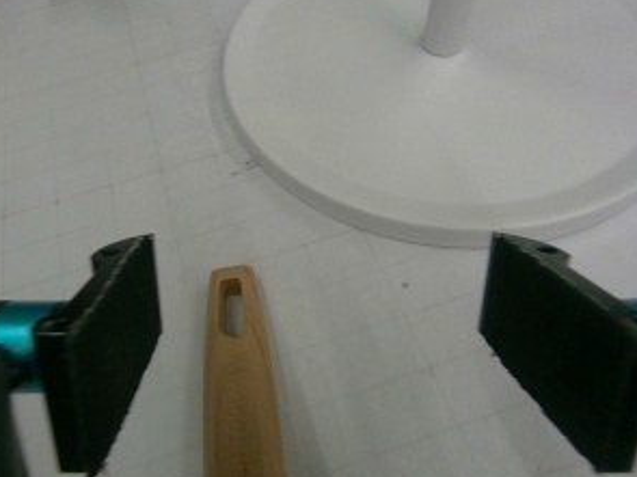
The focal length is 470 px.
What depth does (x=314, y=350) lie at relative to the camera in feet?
0.523

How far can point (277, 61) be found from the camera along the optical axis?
21.8 cm

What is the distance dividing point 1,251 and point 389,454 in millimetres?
168

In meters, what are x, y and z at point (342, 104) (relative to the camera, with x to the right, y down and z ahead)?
(0.009, -0.056, 0.199)

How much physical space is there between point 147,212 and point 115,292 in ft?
0.400

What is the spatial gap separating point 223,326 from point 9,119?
0.542ft

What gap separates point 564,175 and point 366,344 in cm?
9.8

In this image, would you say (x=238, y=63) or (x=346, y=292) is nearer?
(x=346, y=292)

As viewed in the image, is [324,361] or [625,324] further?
[324,361]

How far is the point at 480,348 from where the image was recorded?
0.160m

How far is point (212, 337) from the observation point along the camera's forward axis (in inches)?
5.94

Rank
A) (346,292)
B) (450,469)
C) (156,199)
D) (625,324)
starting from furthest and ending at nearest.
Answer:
(156,199), (346,292), (450,469), (625,324)

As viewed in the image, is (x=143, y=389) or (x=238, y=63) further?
(x=238, y=63)

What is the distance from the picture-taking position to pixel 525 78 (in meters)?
0.211

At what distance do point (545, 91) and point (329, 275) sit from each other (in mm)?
123

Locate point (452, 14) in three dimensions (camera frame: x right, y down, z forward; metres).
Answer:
(0.056, -0.094, 0.204)

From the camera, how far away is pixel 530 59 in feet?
0.713

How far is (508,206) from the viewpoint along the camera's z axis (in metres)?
0.175

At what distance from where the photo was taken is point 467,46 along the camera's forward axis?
0.716 feet

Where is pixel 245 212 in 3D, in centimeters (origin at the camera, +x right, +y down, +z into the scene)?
(-3.0, -1.1, 18.9)

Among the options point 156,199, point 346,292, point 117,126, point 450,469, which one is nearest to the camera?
point 450,469

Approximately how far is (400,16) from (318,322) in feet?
0.513

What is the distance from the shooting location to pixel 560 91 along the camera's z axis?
208 millimetres
